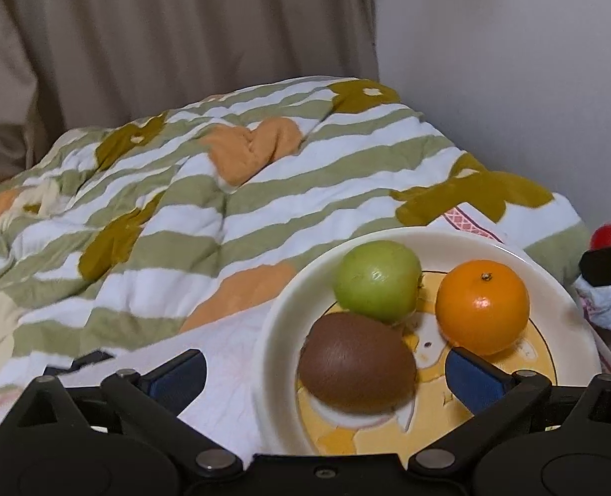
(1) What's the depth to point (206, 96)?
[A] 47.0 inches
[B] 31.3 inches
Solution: A
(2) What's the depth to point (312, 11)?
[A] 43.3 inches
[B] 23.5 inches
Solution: A
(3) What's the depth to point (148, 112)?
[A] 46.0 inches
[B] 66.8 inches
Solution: A
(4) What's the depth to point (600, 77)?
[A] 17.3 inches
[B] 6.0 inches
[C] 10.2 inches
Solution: A
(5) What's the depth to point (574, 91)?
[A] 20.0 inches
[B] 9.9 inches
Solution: A
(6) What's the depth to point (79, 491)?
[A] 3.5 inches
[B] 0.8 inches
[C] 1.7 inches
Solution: C
